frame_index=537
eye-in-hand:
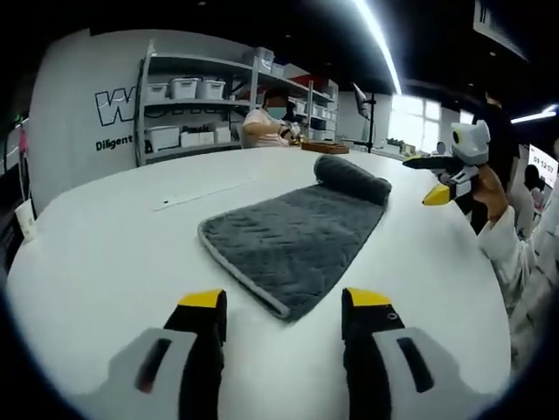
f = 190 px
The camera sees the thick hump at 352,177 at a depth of 363 millimetres.
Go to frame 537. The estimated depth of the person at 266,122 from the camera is 1427 millimetres.
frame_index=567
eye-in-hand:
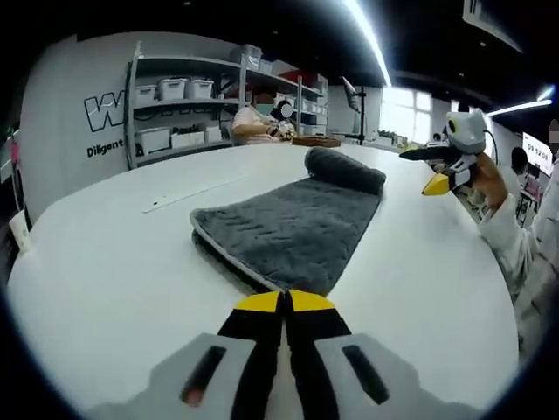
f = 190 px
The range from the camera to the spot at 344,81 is 1586 millimetres.
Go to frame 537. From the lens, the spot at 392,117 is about 4737 millimetres away.
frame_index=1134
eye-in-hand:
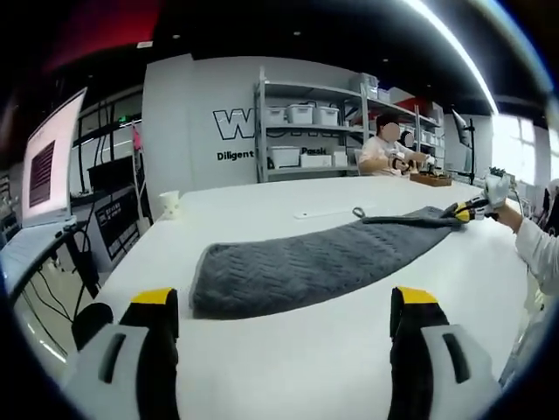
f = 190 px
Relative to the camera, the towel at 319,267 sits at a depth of 278 millimetres.
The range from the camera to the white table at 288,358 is 139 millimetres.
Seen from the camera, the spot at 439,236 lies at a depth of 329 millimetres.
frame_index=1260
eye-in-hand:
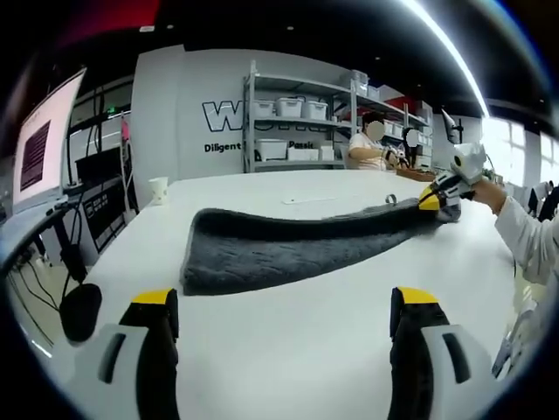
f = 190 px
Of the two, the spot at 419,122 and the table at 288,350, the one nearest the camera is the table at 288,350.
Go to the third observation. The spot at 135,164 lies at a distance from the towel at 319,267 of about 2686 millimetres.
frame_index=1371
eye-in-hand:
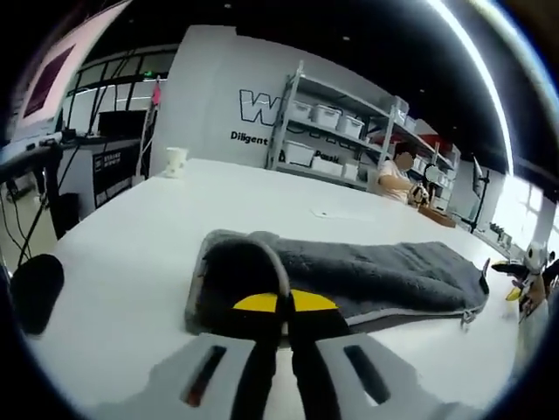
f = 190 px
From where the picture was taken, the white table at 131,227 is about 198 millimetres away.
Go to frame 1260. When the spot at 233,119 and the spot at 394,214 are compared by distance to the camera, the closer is the spot at 394,214.
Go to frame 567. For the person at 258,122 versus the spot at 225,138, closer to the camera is the person at 258,122.
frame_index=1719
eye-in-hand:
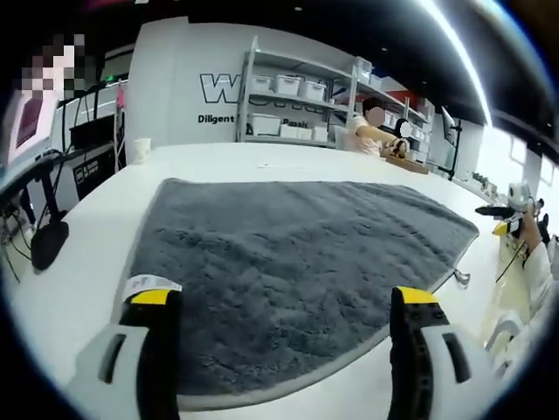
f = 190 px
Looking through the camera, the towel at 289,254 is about 180 millimetres away.
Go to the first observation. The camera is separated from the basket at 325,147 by 1188 millimetres.
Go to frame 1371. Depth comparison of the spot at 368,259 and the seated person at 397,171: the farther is the seated person at 397,171.
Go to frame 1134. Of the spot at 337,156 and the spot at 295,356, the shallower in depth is the spot at 295,356.
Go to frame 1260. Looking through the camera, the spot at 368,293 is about 192 millimetres away.
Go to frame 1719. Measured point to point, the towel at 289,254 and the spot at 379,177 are 559 millimetres apart.
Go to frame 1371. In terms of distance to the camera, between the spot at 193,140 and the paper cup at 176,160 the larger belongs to the spot at 193,140.
